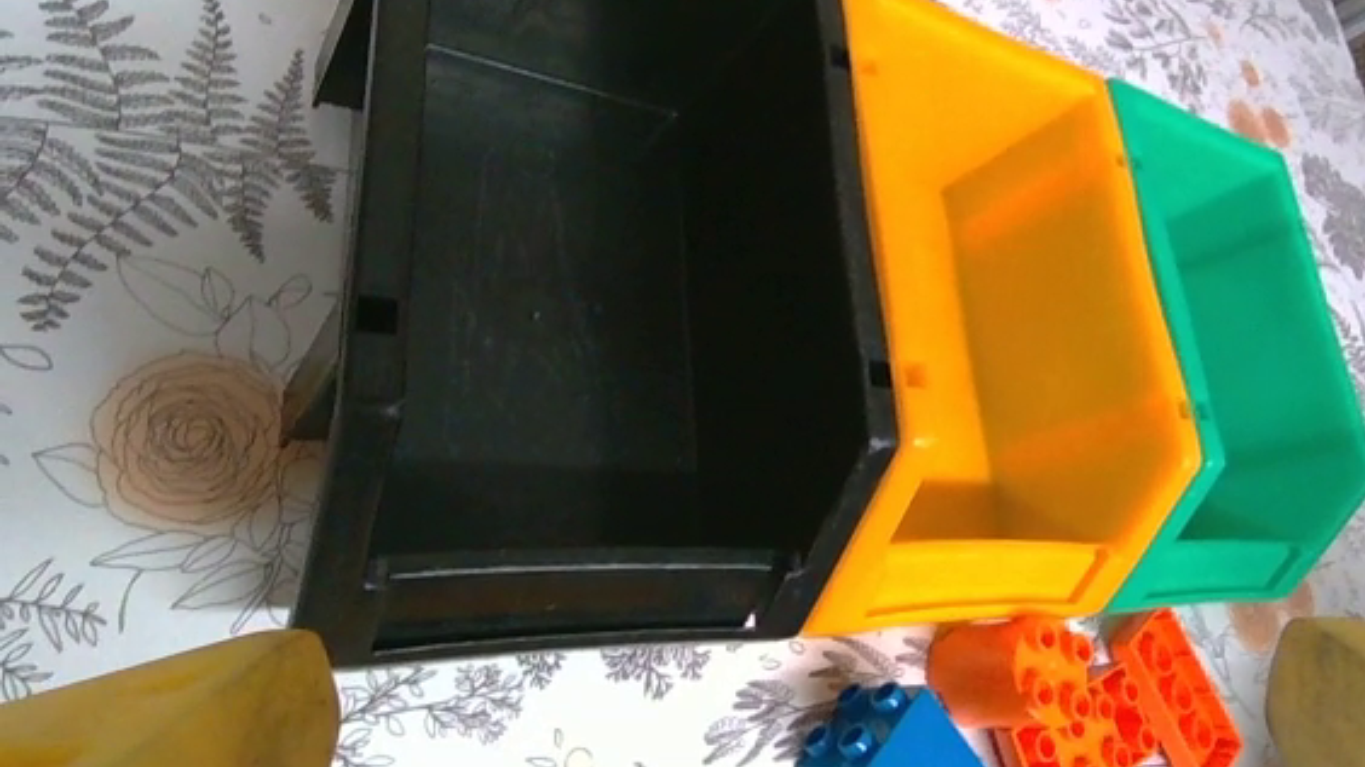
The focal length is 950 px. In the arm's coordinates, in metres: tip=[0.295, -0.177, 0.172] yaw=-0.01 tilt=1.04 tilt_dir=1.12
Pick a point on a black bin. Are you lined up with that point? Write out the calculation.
Black bin: pixel (615, 424)
Spot straight below the gripper: (392, 729)
Error right in the picture ≈ 0.047 m
Error up in the picture ≈ 0.079 m
Picture right, in the arm's axes = (cos(yaw), sin(yaw)) = (cos(-0.01), sin(-0.01)) = (1.000, -0.010)
Picture up, in the arm's axes = (-sin(yaw), cos(yaw)) = (0.010, 1.000)
Move = error right × picture right + error up × picture up = 0.047 × (1.000, -0.010) + 0.079 × (0.010, 1.000) = (0.048, 0.079) m
New position = tip + move = (0.295, -0.177) + (0.048, 0.079) = (0.343, -0.098) m
Length of the move = √(0.048² + 0.079²) = 0.092 m
Lined up (within 0.02 m)? 0.092 ≥ 0.02, so no
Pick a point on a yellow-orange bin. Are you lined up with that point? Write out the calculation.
Yellow-orange bin: pixel (1046, 456)
Spot straight below the gripper: (392, 729)
Error right in the picture ≈ 0.194 m
Error up in the picture ≈ 0.088 m
Picture right, in the arm's axes = (cos(yaw), sin(yaw)) = (cos(-0.01), sin(-0.01)) = (1.000, -0.010)
Picture up, in the arm's axes = (-sin(yaw), cos(yaw)) = (0.010, 1.000)
Move = error right × picture right + error up × picture up = 0.194 × (1.000, -0.010) + 0.088 × (0.010, 1.000) = (0.195, 0.086) m
New position = tip + move = (0.295, -0.177) + (0.195, 0.086) = (0.490, -0.091) m
Length of the move = √(0.195² + 0.086²) = 0.213 m
Lined up (within 0.02 m)? 0.213 ≥ 0.02, so no
